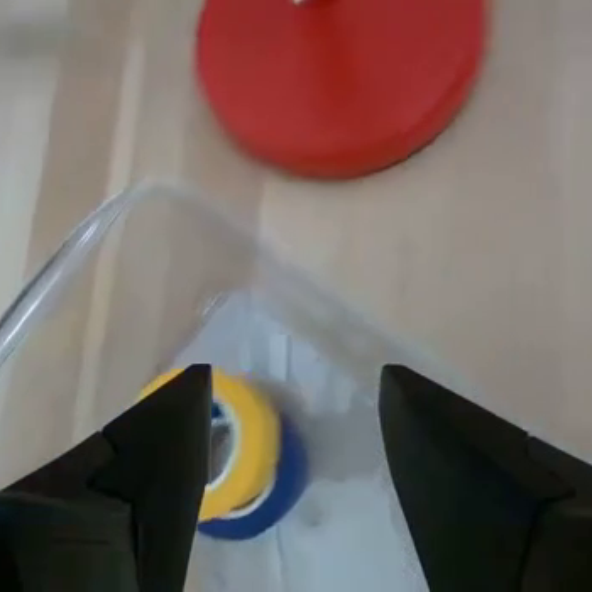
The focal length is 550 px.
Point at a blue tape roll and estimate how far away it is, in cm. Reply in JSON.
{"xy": [247, 521], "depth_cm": 23.3}
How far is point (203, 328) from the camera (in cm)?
28.8
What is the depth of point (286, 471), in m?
0.239
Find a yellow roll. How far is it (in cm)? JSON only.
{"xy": [251, 416], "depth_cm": 22.1}
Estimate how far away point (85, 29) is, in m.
0.350
